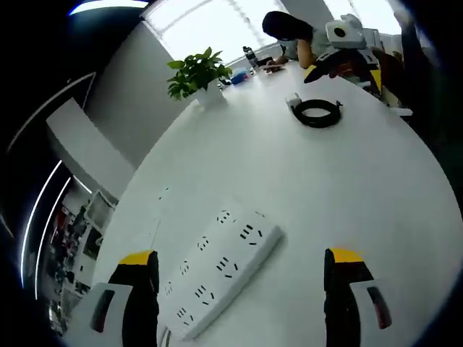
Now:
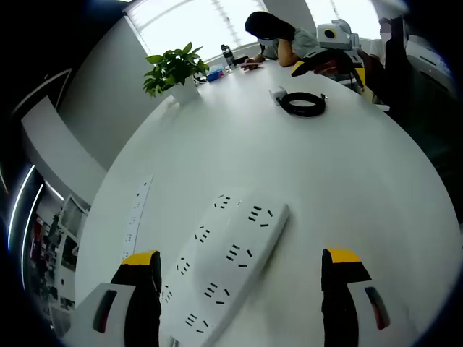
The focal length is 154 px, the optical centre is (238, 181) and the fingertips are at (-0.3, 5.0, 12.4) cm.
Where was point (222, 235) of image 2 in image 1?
[216, 247]
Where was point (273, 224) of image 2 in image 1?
[260, 244]
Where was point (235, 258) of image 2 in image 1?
[223, 269]
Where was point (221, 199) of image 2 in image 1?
[222, 213]
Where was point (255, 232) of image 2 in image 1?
[243, 248]
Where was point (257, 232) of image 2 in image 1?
[246, 249]
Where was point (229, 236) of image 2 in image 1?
[222, 249]
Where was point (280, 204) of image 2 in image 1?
[270, 226]
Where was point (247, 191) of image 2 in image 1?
[242, 210]
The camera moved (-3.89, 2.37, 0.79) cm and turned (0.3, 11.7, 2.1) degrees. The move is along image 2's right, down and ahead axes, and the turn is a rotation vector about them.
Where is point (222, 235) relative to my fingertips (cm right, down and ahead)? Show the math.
In image 1: (216, 247)
Lens distortion: small
Corrected for the turn = (216, 247) rotated by (-0.3, -11.7, -2.1) degrees = (185, 253)
Shift in x = 185 - 222 = -37 px
Pixels from centre = 185 - 238 = -53 px
Depth = (focal length * move right - pixels from centre * move ahead) / shift = (154 * (-3.89) - (-53) * 0.79) / (-37) = (-599.06 - (-41.87)) / (-37) = -557.19 / (-37) = 15.1 cm
Right of the camera ≈ -1.7 cm
Down from the camera ≈ 5.5 cm
Offset = (right, down, depth) - fingertips = (-1.7, 5.5, 15.1) - (-0.3, 5.0, 12.4) = (-1.4, 0.5, 2.7) cm
If I closed now, would that point be between the fingertips? no
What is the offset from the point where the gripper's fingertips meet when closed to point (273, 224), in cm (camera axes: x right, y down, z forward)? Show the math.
In image 1: (260, 244)
Lens distortion: small
Corrected for the turn = (260, 244) rotated by (-0.3, -11.7, -2.1) degrees = (231, 244)
Shift in x = 231 - 273 = -42 px
Pixels from centre = 231 - 238 = -7 px
Depth = (focal length * move right - pixels from centre * move ahead) / shift = (154 * (-3.89) - (-7) * 0.79) / (-42) = (-599.06 - (-5.53)) / (-42) = -593.53 / (-42) = 14.1 cm
Right of the camera ≈ 3.3 cm
Down from the camera ≈ 4.1 cm
Offset = (right, down, depth) - fingertips = (3.3, 4.1, 14.1) - (-0.3, 5.0, 12.4) = (3.6, -0.9, 1.7) cm
If I closed now, would that point be between the fingertips? no
